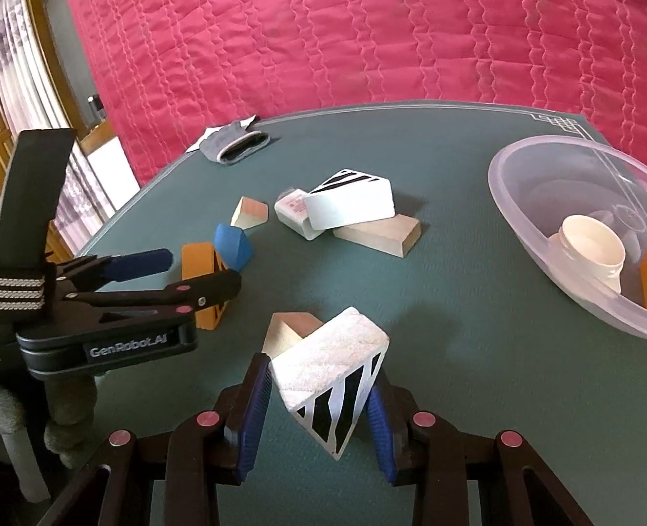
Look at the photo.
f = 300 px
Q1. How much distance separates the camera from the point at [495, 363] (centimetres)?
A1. 12.5

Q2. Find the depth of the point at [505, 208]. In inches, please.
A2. 6.2

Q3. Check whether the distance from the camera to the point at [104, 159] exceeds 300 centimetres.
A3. Nope

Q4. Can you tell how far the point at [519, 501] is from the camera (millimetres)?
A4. 40

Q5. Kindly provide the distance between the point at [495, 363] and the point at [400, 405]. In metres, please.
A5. 0.074

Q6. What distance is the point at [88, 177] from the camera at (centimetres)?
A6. 149.9

